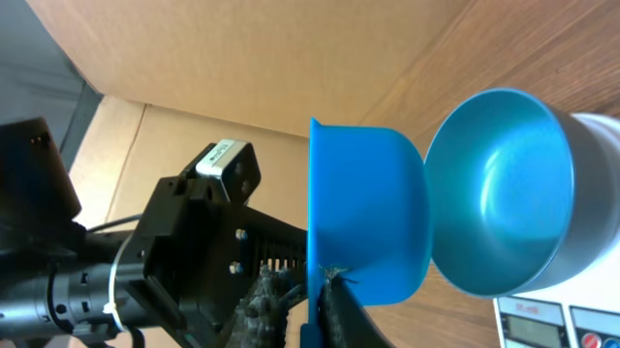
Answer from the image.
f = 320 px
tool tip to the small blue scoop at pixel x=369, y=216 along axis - 2.1 centimetres
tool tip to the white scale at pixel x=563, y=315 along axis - 10.9 centimetres
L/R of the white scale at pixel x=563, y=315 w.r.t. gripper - right
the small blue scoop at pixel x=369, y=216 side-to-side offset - right by 2.1 centimetres
